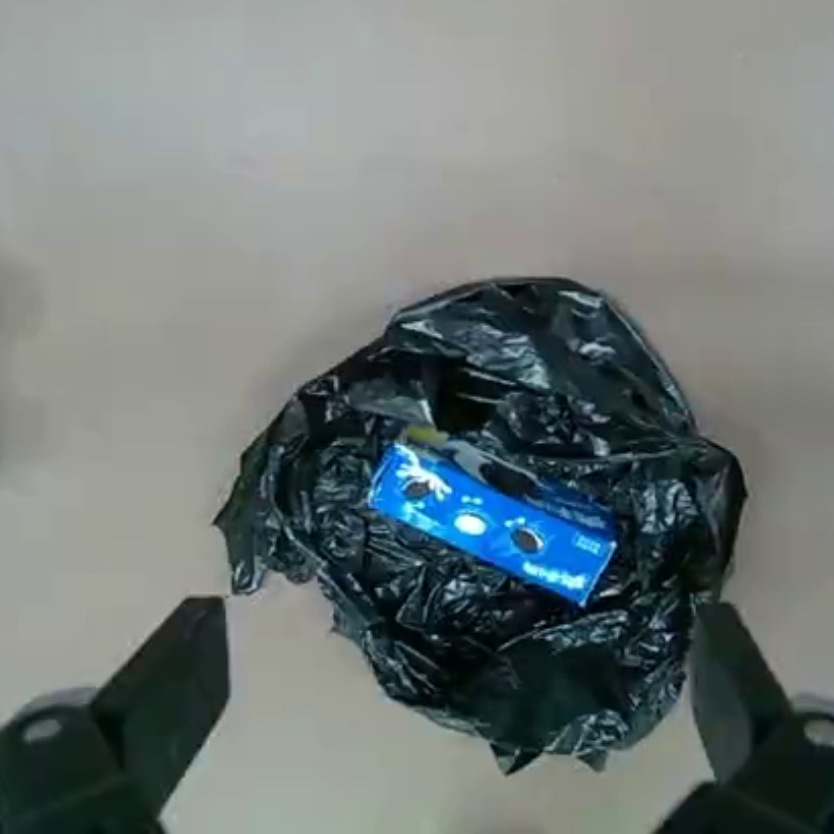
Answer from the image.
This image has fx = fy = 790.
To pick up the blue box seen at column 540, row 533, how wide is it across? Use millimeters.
69 millimeters
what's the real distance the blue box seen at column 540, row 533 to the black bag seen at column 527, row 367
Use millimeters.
137 millimeters
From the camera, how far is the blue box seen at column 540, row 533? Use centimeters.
56.7 centimeters
